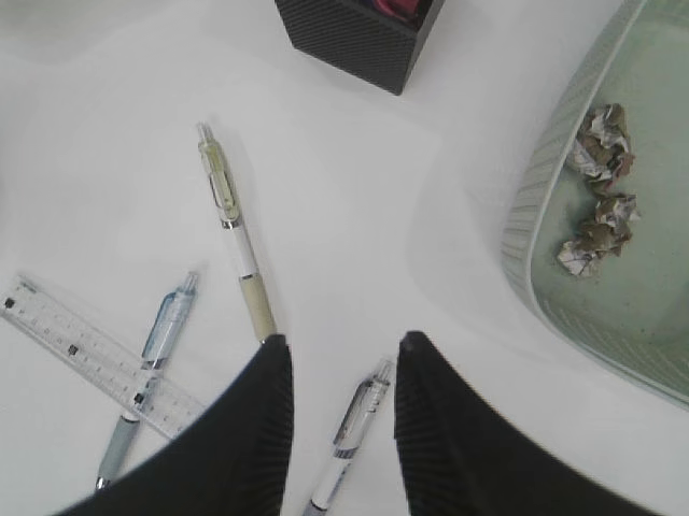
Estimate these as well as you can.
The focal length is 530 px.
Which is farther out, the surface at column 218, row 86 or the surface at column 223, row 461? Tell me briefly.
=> Probably the surface at column 218, row 86.
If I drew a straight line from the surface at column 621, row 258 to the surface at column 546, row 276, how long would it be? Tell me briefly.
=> Straight line: 1.7 inches.
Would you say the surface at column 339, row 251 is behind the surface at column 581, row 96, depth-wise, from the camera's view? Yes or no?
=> yes
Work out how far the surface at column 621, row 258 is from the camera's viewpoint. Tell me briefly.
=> 12.3 inches from the camera.
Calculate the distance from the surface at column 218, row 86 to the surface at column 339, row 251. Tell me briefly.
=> Estimated: 4.8 inches.
